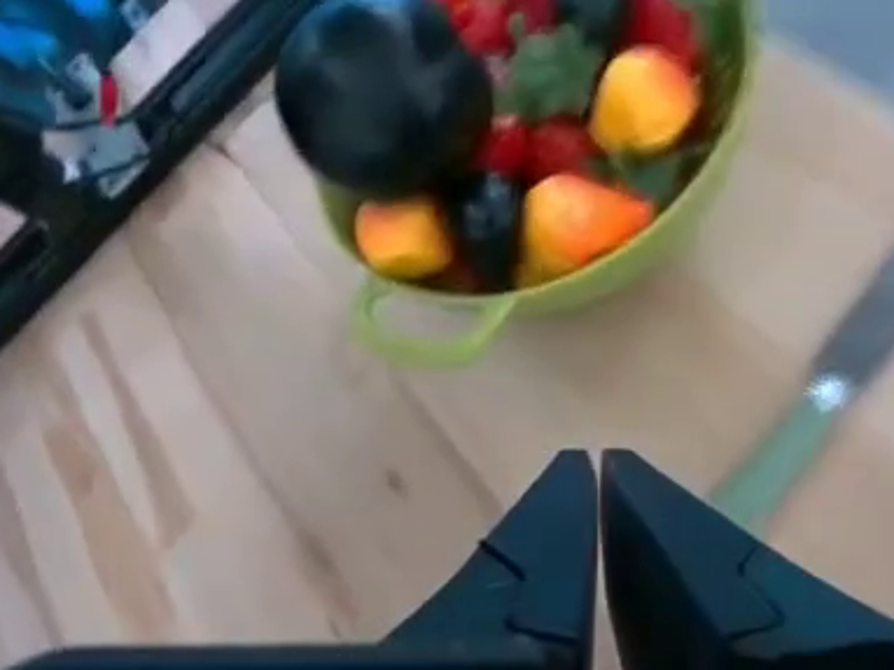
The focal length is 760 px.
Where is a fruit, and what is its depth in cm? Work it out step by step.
Pixel: (647, 99)
Edges: (630, 152), (664, 50)
Apparent size = √((664 − 630)² + (152 − 50)²) = 108 px
Real size ≈ 2.9 cm
Distance from the camera = focal length × real size ÷ apparent size = 760 × 2.9 ÷ 108 = 20.4 cm
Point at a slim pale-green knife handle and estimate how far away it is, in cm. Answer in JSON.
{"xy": [752, 493], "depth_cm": 23.3}
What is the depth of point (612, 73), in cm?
21.2
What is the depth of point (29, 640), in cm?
52.7
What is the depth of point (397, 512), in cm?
45.1
